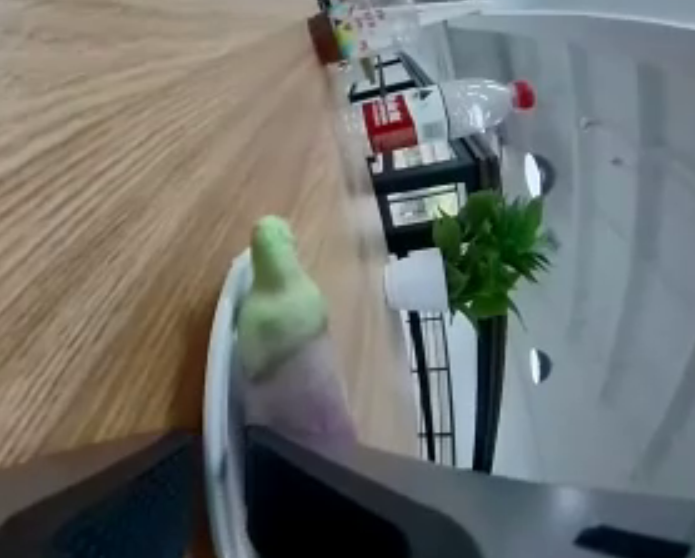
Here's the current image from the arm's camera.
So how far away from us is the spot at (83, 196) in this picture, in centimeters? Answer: 7.4
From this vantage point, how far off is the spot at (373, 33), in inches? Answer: 15.8
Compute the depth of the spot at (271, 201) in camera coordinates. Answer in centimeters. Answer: 19.8
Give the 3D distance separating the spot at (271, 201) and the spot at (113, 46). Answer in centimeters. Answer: 11.9
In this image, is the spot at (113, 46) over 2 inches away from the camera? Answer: yes
